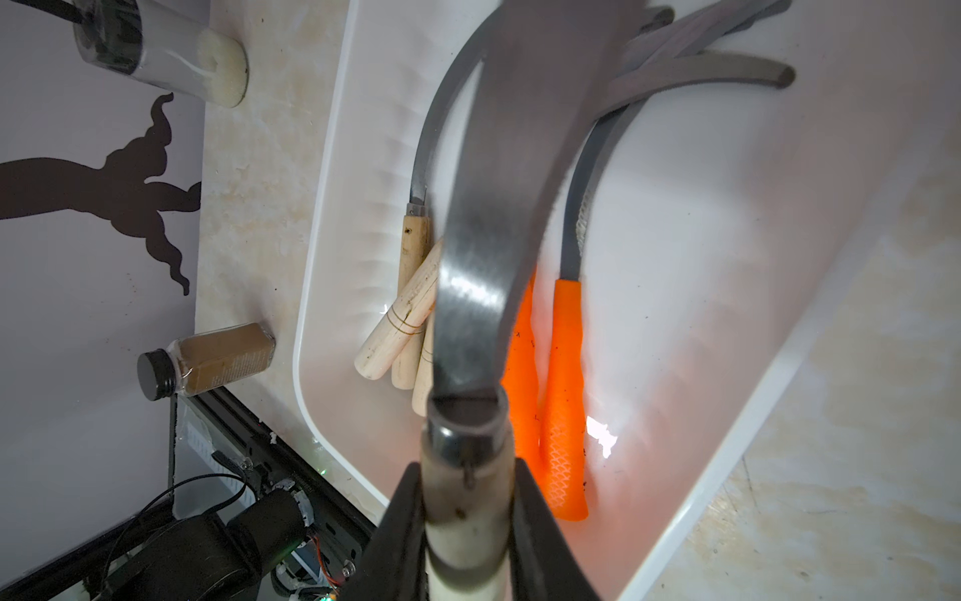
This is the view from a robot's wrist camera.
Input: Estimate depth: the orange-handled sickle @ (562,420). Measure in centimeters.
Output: Roughly 21.7cm.
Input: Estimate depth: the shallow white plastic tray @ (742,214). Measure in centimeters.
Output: Roughly 16.9cm.
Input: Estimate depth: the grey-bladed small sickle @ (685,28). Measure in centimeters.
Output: Roughly 16.8cm.
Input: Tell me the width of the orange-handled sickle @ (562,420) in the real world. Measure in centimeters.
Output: roughly 2.4cm
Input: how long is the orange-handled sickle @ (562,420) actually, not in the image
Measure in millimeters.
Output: It comes to about 147mm.
